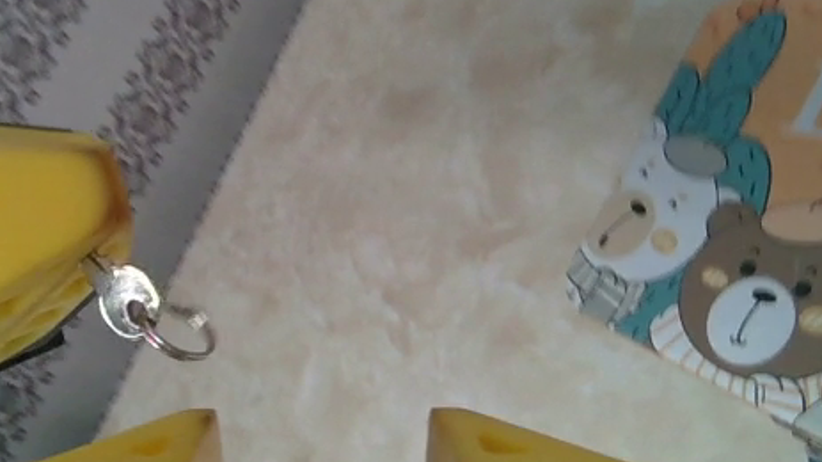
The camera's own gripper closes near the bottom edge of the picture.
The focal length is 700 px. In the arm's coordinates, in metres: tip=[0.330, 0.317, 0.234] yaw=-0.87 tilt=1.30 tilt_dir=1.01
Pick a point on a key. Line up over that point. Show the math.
Key: at (126, 302)
Spot straight below the gripper: below the image
Error right in the image ≈ -0.038 m
Error up in the image ≈ 0.033 m
Image right, in the arm's axes = (cos(yaw), sin(yaw)) = (cos(-0.87), sin(-0.87)) = (0.645, -0.764)
Image up, in the arm's axes = (-sin(yaw), cos(yaw)) = (0.764, 0.645)
Move = error right × image right + error up × image up = -0.038 × (0.645, -0.764) + 0.033 × (0.764, 0.645) = (0.001, 0.050) m
Goal = tip + move = (0.330, 0.317) + (0.001, 0.050) = (0.331, 0.367) m
Distance to move = √(0.001² + 0.050²) = 0.050 m
Lined up before the move (within 0.02 m)? 0.050 ≥ 0.02, so no
